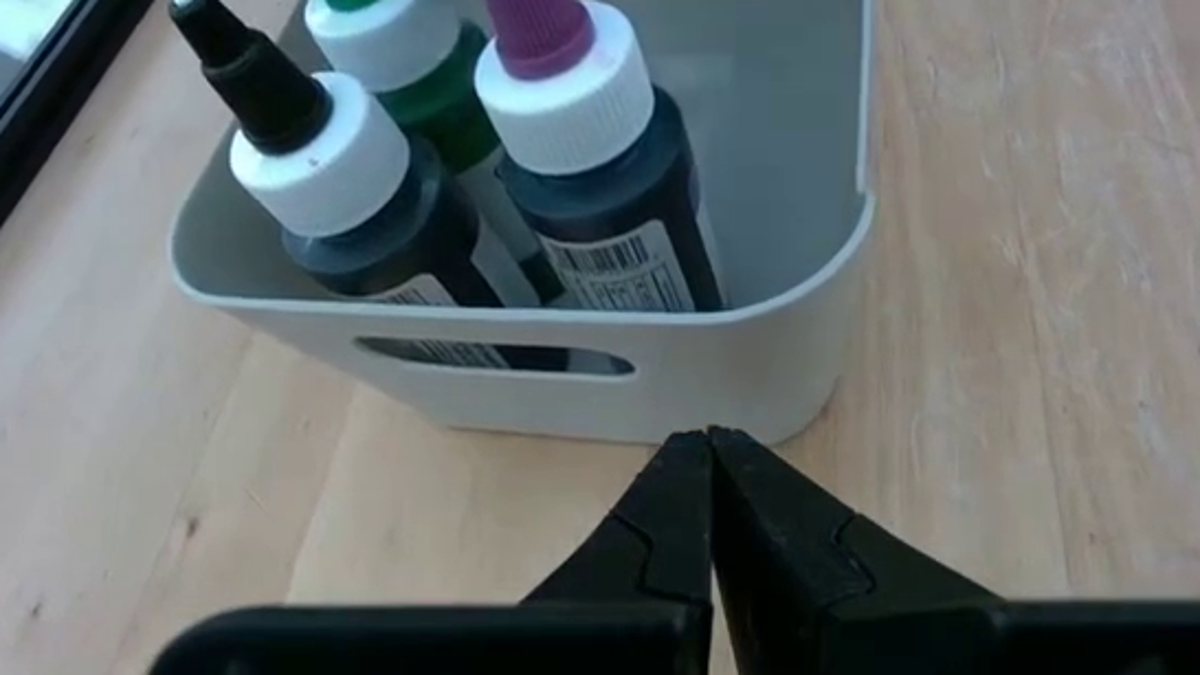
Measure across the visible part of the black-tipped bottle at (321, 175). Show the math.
Actual size ≈ 2.5 cm
Edges: (273, 211), (393, 122)
Size in the image = √((393 - 273)² + (211 - 122)²) = 149 px
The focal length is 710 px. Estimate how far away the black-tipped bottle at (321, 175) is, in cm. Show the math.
Depth = focal length × actual size / size in the image = 710 × 2.5 / 149 = 11.9 cm
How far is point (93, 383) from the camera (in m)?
0.24
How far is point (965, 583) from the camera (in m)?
0.06
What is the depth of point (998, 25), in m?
0.22
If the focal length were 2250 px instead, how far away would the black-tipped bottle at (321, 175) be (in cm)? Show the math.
Depth = focal length × actual size / size in the image = 2250 × 2.5 / 149 = 37.8 cm
